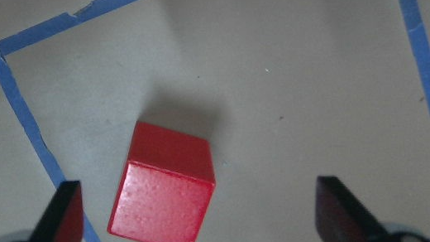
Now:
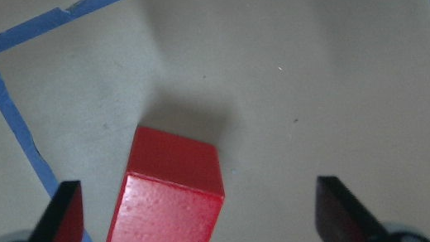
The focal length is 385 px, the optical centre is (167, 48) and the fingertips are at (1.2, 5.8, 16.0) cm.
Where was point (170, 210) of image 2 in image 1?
[166, 196]
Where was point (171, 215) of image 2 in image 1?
[167, 200]
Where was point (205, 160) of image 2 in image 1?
[198, 152]
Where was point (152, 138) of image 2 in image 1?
[150, 132]
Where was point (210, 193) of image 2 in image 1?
[203, 180]
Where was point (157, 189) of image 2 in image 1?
[155, 176]
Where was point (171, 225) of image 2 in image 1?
[167, 209]
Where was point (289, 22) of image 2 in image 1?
[275, 28]
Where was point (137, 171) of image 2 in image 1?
[137, 160]
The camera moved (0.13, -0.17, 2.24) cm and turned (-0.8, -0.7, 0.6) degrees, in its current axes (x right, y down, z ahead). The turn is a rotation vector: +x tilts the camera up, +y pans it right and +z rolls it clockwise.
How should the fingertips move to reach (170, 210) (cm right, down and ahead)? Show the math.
In image 1: (166, 196)
Lens distortion: small
Corrected for the turn = (166, 196) rotated by (0.8, 0.7, -0.6) degrees = (172, 190)
Parallax in y = 190 − 210 = -20 px
Pixels from centre = 190 − 48 = 142 px
Depth = (focal length × move down − pixels from centre × move ahead) ÷ parallax = (385 × (-0.17) − 142 × 2.24) ÷ (-20) = (-65.45 − 318.08) ÷ (-20) = -383.53 ÷ (-20) = 19.2 cm
Right of the camera = (x − centre x) × depth ÷ focal length = (170 − 167) × 19.2 ÷ 385 = 0.1 cm
Down from the camera = (y − centre y) × depth ÷ focal length = (210 − 48) × 19.2 ÷ 385 = 8.1 cm
From the fingertips = (right, down, depth) − fingertips = (0.1, 8.1, 19.2) − (1.2, 5.8, 16.0) = (-1.1, 2.3, 3.2) cm
If I closed now, would that point be between the fingertips? no
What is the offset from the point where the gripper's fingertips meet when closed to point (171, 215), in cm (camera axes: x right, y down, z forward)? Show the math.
In image 1: (167, 200)
Lens distortion: small
Corrected for the turn = (167, 200) rotated by (0.8, 0.7, -0.6) degrees = (173, 194)
Parallax in y = 194 − 215 = -21 px
Pixels from centre = 194 − 48 = 146 px
Depth = (focal length × move down − pixels from centre × move ahead) ÷ parallax = (385 × (-0.17) − 146 × 2.24) ÷ (-21) = (-65.45 − 327.04) ÷ (-21) = -392.49 ÷ (-21) = 18.7 cm
Right of the camera = (x − centre x) × depth ÷ focal length = (171 − 167) × 18.7 ÷ 385 = 0.2 cm
Down from the camera = (y − centre y) × depth ÷ focal length = (215 − 48) × 18.7 ÷ 385 = 8.1 cm
From the fingertips = (right, down, depth) − fingertips = (0.2, 8.1, 18.7) − (1.2, 5.8, 16.0) = (-1.0, 2.3, 2.7) cm
If I closed now, would that point be between the fingertips? no
